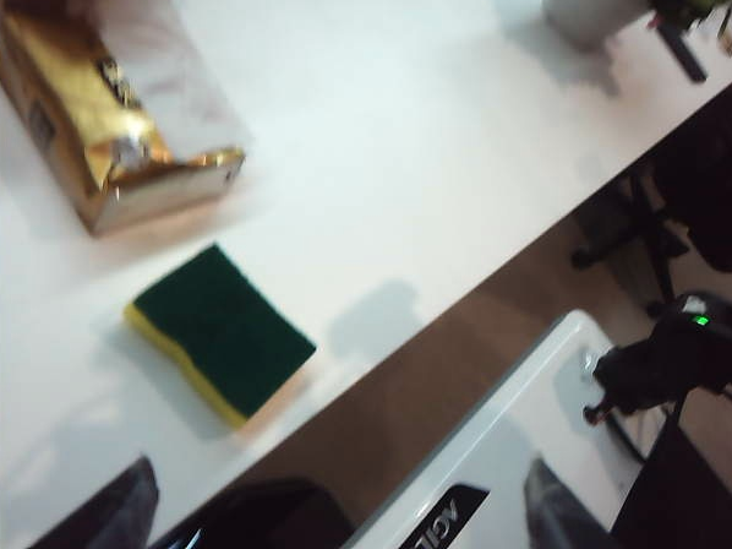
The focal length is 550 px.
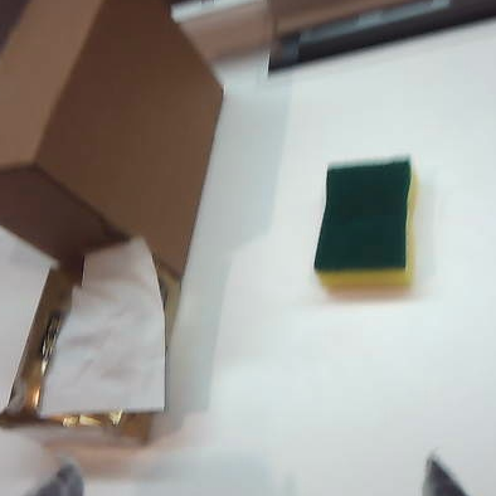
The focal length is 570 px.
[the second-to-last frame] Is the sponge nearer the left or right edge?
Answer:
left
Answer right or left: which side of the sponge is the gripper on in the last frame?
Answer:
left
